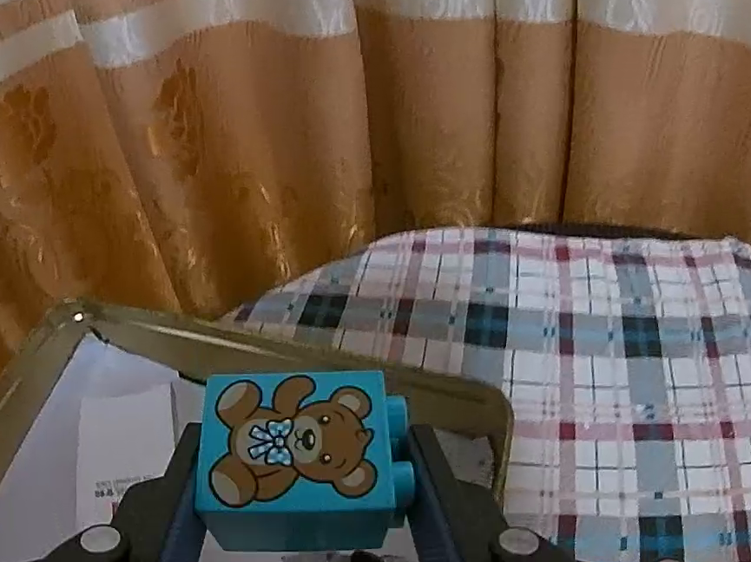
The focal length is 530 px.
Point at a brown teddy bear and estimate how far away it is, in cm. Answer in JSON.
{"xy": [281, 444], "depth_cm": 10.1}
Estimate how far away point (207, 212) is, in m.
0.41
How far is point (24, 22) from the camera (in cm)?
37.1
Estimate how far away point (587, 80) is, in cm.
26.2
